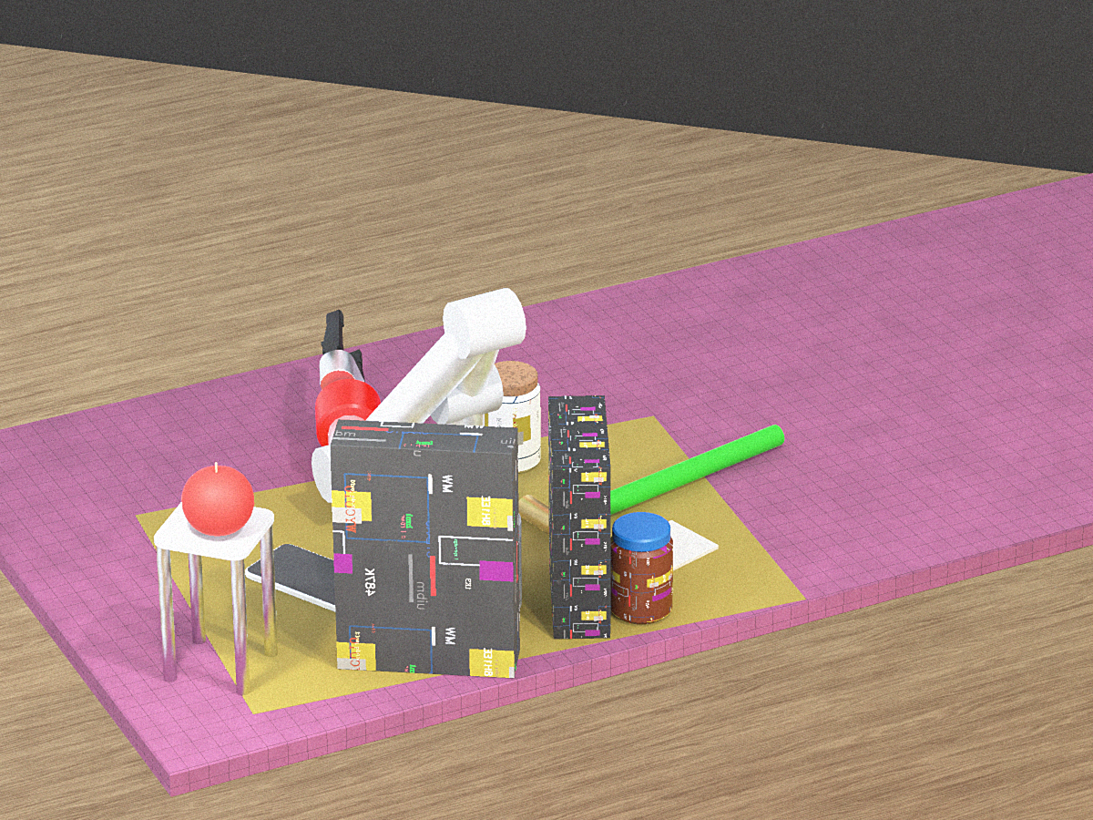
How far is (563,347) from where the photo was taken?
5235 mm

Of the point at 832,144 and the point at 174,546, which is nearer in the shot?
the point at 174,546

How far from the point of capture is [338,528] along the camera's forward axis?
4521 millimetres

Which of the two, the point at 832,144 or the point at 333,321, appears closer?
the point at 333,321

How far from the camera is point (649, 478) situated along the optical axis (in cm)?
490.5

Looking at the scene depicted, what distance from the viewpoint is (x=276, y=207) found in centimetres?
755.1

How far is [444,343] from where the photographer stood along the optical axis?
4.74 m

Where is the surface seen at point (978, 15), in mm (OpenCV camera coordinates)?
(752, -685, 7568)

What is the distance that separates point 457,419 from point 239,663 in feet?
1.40

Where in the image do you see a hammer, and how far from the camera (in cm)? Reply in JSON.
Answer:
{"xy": [669, 475], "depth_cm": 491.6}

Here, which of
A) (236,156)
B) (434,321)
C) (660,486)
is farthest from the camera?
(236,156)

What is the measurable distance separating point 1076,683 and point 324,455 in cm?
173.8

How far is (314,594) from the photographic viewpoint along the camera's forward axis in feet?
15.49

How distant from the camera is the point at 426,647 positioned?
4.58m

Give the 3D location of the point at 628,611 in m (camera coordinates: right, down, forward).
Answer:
(0.087, 0.217, 4.670)

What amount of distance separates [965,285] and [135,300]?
223.0cm

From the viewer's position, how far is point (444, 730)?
20.023ft

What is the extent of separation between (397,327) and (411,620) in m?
2.62

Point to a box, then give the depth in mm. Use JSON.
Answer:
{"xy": [579, 517], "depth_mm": 4582}
